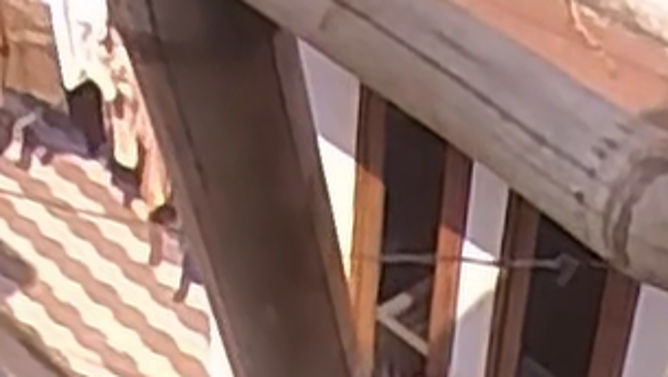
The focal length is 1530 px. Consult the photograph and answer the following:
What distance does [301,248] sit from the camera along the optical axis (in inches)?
25.96

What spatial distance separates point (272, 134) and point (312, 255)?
0.266 ft

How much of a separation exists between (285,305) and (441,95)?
26.6 centimetres

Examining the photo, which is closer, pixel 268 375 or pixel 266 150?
pixel 266 150

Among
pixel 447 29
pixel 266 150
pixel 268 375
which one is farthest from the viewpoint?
pixel 268 375

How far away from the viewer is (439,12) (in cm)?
46.0

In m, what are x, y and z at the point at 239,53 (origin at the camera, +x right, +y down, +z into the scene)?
(-0.035, -0.050, 0.563)

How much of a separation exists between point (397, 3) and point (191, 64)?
0.357ft

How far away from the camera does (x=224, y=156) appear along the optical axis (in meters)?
0.60

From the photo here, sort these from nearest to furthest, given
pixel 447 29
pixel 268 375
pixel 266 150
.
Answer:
pixel 447 29 → pixel 266 150 → pixel 268 375

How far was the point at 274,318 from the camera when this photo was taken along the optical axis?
2.291 feet

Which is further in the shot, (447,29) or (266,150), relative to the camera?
(266,150)

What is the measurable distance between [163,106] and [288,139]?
0.187 feet

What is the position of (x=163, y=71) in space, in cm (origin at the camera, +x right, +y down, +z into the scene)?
(-6.2, -4.3, 55.8)

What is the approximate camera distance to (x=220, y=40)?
21.84 inches

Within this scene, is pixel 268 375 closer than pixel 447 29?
No

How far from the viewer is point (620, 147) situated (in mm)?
408

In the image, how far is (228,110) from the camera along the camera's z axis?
1.912 feet

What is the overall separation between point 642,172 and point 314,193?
0.25m

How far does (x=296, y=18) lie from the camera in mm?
492

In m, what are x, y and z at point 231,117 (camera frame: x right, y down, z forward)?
(-0.039, -0.027, 0.585)

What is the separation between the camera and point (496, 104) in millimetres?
431

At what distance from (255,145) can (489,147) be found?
18.4 centimetres
